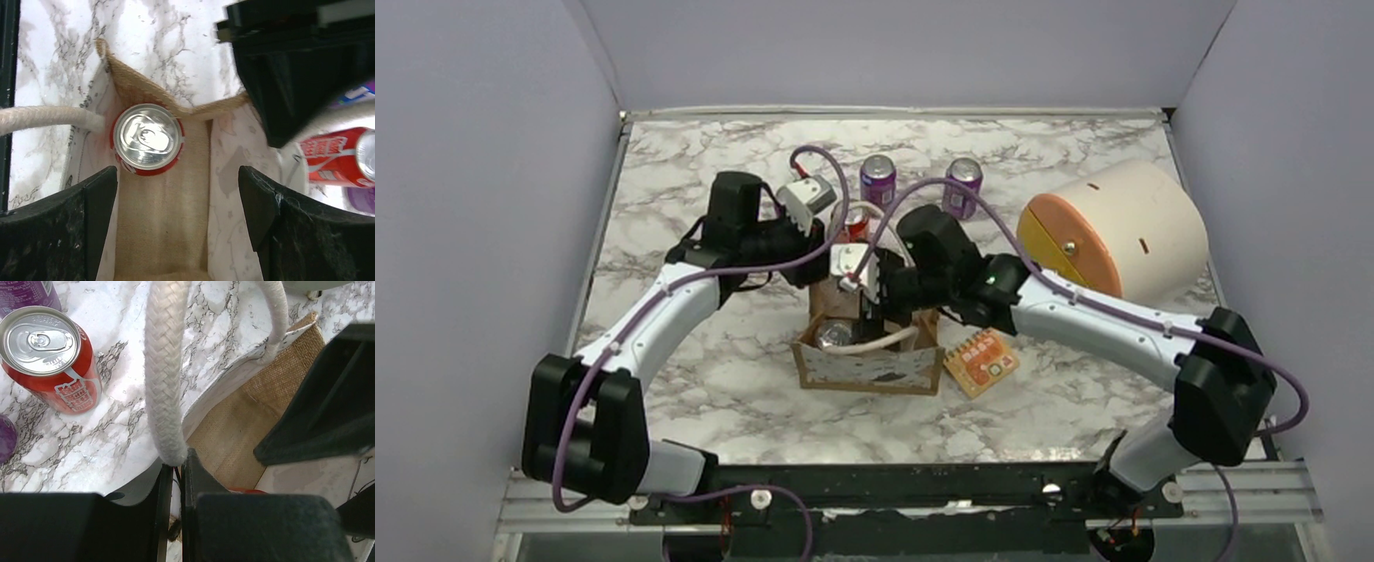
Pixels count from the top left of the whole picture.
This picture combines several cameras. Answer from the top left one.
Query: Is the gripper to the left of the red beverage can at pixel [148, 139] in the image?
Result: No
